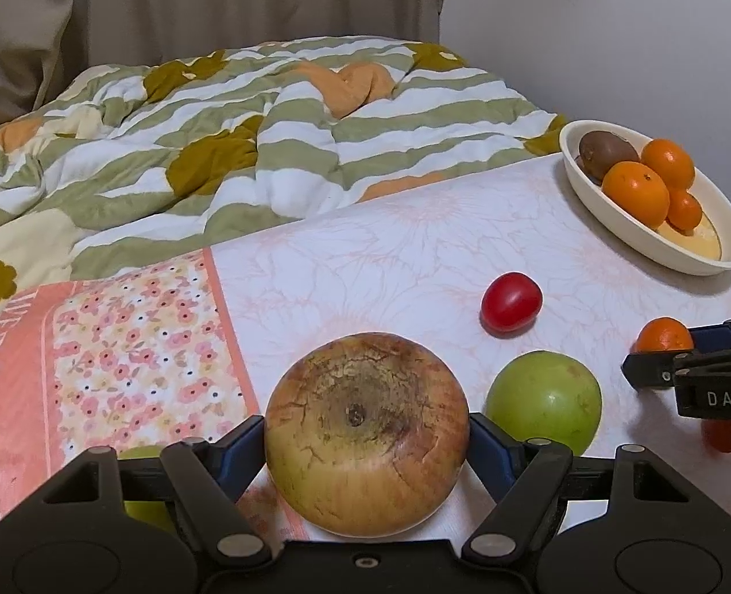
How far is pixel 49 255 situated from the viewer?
1.585 feet

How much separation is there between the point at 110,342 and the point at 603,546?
237 mm

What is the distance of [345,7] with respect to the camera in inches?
47.00

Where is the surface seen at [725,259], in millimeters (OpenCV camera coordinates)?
(312, -40, 275)

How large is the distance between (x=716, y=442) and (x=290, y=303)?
25.9 centimetres

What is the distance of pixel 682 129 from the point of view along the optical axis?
66.2 cm

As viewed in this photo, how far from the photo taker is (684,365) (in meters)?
0.155

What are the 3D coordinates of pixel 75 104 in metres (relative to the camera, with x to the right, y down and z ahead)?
(-0.681, -0.469, 0.769)

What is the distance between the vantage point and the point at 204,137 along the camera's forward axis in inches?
26.72

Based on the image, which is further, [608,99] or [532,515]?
[608,99]

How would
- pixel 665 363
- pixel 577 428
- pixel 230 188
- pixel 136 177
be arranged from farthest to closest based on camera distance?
pixel 136 177
pixel 230 188
pixel 665 363
pixel 577 428

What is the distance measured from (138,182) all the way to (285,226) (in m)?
0.442

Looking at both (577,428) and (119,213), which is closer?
(577,428)

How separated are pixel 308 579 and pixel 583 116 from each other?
1.114m

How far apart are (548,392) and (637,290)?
161mm

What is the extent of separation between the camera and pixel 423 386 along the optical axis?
0.129 meters

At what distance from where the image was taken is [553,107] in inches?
38.12

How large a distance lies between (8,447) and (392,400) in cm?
20.0

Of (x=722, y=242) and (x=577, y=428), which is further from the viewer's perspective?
(x=722, y=242)

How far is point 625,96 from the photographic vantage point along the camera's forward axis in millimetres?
761

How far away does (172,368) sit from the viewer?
0.656ft

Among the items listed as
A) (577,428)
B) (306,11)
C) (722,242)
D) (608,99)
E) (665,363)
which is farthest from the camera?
(306,11)

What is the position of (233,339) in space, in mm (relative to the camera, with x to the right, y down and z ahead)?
(-68, 21, 213)
